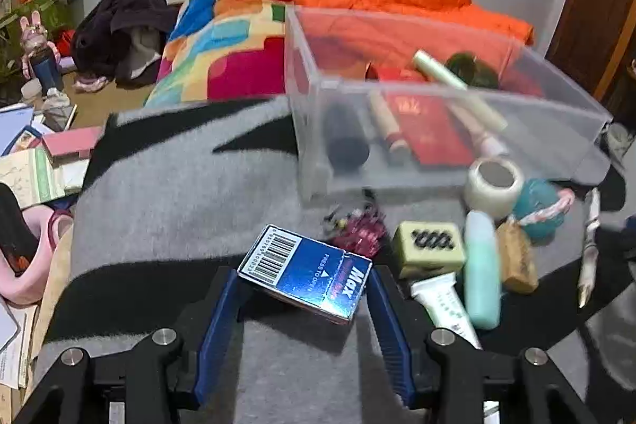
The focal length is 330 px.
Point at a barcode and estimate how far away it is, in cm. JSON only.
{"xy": [272, 256], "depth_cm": 12.5}
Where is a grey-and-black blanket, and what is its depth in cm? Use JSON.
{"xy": [177, 222], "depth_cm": 16.8}
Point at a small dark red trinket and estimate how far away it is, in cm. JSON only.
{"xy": [358, 222], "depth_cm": 17.7}
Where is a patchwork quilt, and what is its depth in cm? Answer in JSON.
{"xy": [252, 9], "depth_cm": 62.5}
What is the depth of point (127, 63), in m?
0.746
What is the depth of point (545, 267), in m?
0.159
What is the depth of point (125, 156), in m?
0.212
